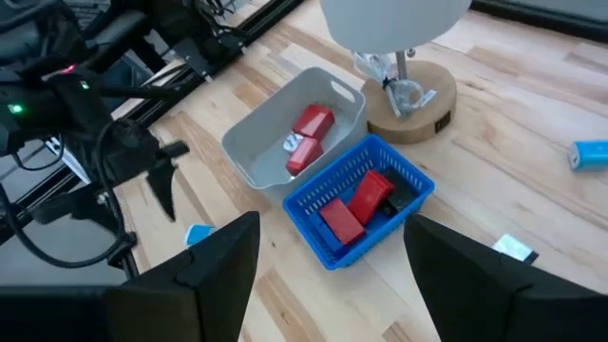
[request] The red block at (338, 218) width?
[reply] 33mm.
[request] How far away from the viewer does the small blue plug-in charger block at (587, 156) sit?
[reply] 332mm.
